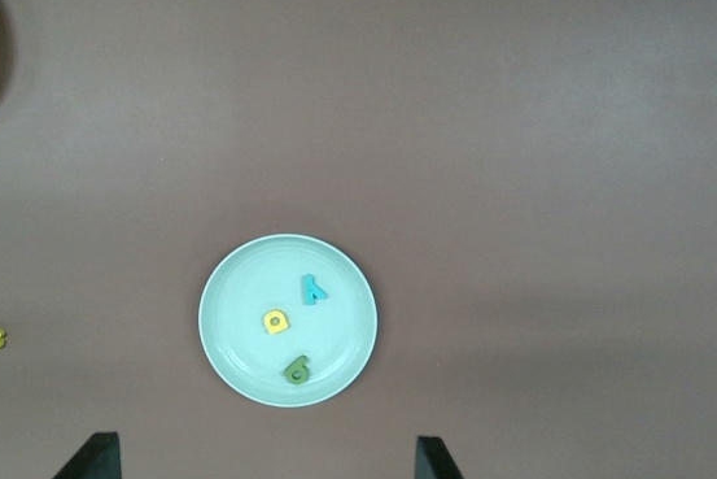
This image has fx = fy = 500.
[request] Please say distance from gripper finger tip until the blue plate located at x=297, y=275. Tell me briefly.
[reply] It's 406 millimeters.
